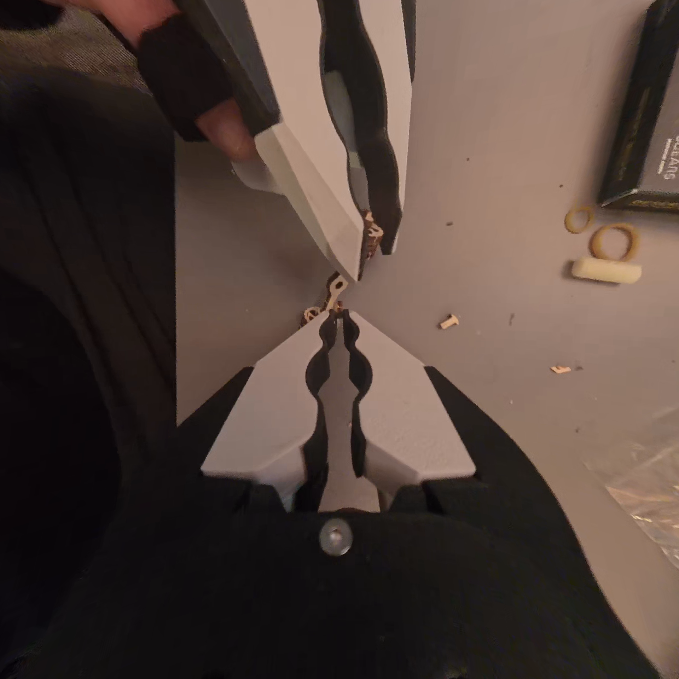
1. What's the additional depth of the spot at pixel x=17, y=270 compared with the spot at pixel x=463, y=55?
4.8 cm
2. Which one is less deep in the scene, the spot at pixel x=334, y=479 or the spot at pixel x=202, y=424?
the spot at pixel x=202, y=424
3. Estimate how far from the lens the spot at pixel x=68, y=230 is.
19.7 cm
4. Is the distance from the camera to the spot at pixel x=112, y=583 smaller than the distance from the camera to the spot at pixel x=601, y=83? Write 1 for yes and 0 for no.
1
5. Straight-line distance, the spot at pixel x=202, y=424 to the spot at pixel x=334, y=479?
13.5 cm
